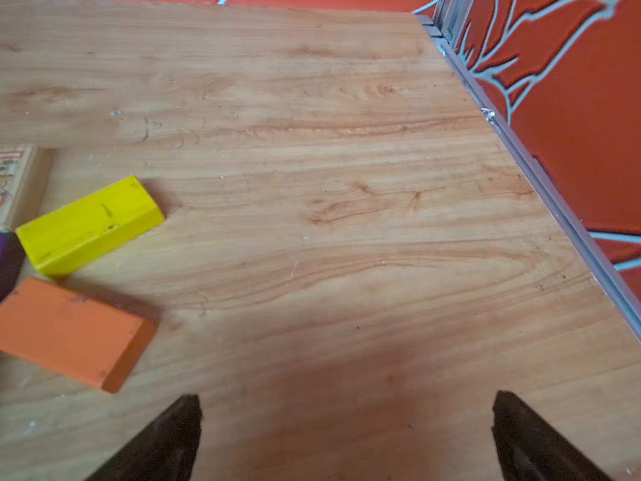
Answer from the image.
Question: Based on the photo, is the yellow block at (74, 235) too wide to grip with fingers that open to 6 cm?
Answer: No.

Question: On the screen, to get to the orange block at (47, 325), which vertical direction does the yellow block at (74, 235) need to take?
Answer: Down.

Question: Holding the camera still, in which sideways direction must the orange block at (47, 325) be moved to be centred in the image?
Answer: Right.

